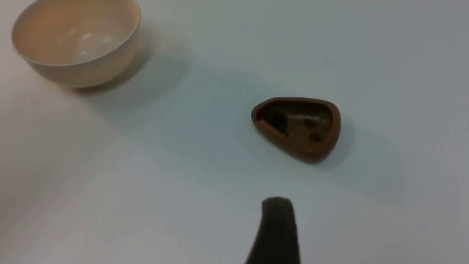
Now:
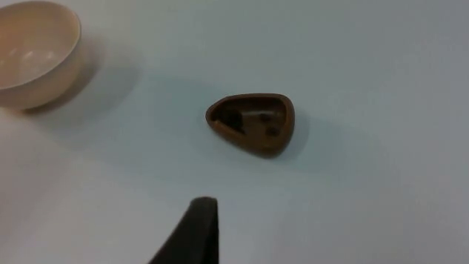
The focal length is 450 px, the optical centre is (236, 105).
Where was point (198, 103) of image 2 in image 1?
[244, 101]
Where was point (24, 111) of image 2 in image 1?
[77, 90]
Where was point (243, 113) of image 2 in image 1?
[288, 115]
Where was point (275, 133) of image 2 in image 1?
[319, 140]
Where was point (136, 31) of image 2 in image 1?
[190, 24]
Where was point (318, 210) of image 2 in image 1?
[356, 221]
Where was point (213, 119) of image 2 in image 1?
[258, 118]
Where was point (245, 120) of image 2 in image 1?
[290, 123]
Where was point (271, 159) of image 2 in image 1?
[313, 164]
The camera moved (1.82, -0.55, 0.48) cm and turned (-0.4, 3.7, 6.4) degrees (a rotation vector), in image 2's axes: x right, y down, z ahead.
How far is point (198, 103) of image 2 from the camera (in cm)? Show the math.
Same point in image 1: (244, 101)
Lens distortion: small
Without the rotation = (244, 101) rotated by (0.4, -3.7, -6.4) degrees = (214, 99)
Shift in x = 214 - 198 = 16 px
Pixels from centre = 214 - 236 = -22 px
Depth = (focal length · move right - pixels from centre · move ahead) / shift = (450 · 1.82 - (-22) · 0.48) / 16 = (819 - (-10.56)) / 16 = 829.56 / 16 = 51.8 cm
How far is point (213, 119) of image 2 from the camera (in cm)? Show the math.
Same point in image 1: (258, 118)
Lens distortion: small
Without the rotation = (258, 118) rotated by (0.4, -3.7, -6.4) degrees = (230, 114)
Shift in x = 230 - 213 = 17 px
Pixels from centre = 230 - 236 = -6 px
Depth = (focal length · move right - pixels from centre · move ahead) / shift = (450 · 1.82 - (-6) · 0.48) / 17 = (819 - (-2.88)) / 17 = 821.88 / 17 = 48.3 cm
